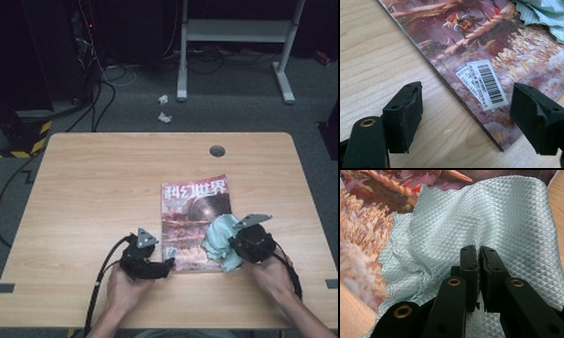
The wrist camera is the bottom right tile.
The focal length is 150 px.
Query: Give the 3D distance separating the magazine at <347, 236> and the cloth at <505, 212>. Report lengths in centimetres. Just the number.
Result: 12.3
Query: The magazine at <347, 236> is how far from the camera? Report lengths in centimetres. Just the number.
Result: 12.8
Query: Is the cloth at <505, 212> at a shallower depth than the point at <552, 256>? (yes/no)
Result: no
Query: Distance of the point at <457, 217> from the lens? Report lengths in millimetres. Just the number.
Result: 102
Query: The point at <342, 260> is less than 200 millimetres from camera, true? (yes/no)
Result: yes
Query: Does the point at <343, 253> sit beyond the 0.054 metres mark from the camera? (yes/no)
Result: yes
